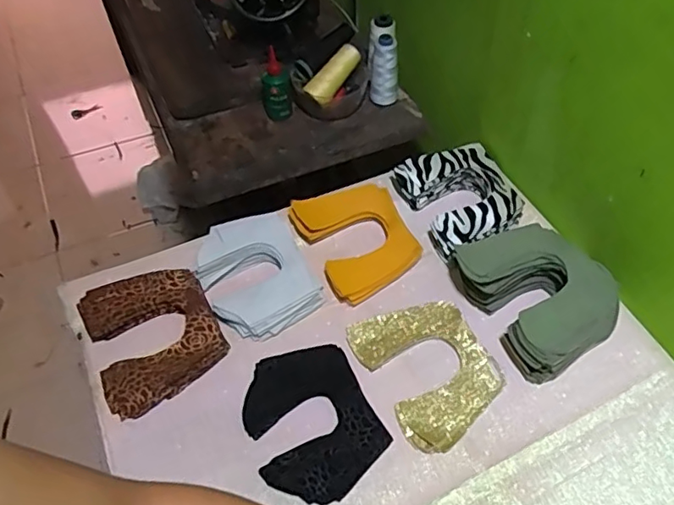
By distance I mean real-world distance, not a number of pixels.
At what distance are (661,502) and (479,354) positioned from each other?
23.1 cm

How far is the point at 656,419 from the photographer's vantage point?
0.585 metres

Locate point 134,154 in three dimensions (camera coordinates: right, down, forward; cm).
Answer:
(-70.1, -34.2, 203.5)

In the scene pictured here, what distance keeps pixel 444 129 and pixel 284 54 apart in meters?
0.305

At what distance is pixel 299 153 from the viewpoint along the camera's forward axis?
0.883 m

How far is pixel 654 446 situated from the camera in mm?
570

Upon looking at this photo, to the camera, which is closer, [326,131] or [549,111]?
[549,111]

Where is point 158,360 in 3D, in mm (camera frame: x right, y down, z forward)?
(-194, 119, 640)

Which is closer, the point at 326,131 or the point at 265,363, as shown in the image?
the point at 265,363

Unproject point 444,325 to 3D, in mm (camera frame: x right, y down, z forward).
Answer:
(128, 86, 660)

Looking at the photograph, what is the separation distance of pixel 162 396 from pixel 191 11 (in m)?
0.836

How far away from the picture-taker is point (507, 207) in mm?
727

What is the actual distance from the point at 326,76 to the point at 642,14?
487mm

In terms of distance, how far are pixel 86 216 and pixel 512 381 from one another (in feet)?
5.303

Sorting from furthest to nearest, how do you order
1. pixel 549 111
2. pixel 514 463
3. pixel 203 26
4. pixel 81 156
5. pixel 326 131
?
1. pixel 81 156
2. pixel 203 26
3. pixel 326 131
4. pixel 549 111
5. pixel 514 463

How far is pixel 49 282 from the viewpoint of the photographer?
5.511 feet

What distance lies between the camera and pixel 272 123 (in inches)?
36.02

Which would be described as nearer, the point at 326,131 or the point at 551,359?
the point at 551,359

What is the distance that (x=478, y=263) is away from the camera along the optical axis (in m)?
0.662

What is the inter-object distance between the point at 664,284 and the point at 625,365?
10.3 centimetres

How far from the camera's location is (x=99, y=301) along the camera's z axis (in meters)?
0.686

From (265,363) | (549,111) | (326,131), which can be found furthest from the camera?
(326,131)

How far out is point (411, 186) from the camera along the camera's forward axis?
0.762 metres
